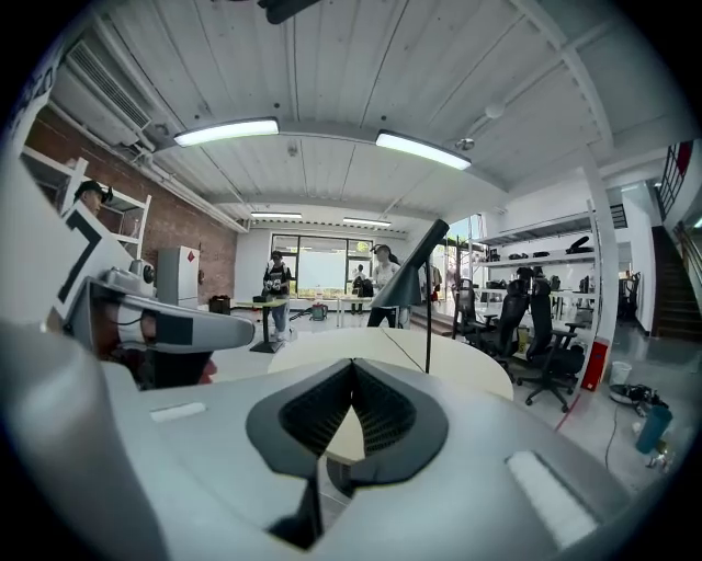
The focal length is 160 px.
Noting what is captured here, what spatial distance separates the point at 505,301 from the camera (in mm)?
1185

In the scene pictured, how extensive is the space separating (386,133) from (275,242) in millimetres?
3487

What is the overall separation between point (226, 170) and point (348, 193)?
6.488 feet

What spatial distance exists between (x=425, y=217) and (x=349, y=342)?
328.8 centimetres

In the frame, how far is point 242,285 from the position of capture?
3741mm

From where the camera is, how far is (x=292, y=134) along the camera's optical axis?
1.177 metres

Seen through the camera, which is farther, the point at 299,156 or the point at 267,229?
the point at 267,229

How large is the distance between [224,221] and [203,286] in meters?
1.506

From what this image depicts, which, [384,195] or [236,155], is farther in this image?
[384,195]

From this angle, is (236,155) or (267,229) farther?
(267,229)

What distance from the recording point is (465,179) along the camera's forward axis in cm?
192.1

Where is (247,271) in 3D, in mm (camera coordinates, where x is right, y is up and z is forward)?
(-2708, 226, 3737)

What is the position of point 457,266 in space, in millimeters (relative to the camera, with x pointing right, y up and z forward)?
(1207, 158, 1769)

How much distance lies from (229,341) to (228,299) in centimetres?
397.2

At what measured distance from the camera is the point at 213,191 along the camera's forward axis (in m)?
2.279

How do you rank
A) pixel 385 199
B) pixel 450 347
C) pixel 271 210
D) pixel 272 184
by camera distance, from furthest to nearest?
pixel 271 210 > pixel 385 199 > pixel 272 184 > pixel 450 347

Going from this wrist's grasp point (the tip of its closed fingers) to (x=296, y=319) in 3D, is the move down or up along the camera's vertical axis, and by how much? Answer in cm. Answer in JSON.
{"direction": "down", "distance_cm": 77.8}

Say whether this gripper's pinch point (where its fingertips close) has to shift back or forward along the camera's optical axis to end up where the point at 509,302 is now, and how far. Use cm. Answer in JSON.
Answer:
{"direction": "forward", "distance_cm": 105.8}

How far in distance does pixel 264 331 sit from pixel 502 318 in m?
2.638

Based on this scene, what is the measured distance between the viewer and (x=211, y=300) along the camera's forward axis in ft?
9.310

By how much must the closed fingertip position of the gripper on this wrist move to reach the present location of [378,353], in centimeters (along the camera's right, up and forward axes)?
(10.5, -24.9, 54.1)

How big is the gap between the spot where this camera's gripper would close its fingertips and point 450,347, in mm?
755

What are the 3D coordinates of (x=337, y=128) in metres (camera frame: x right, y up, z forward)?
(-0.172, 1.452, 1.257)

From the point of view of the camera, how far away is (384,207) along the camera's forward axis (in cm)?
306.4

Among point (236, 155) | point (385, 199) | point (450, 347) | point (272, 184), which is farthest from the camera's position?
point (385, 199)

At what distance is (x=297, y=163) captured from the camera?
1882 millimetres

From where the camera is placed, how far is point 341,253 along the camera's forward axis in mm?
3988
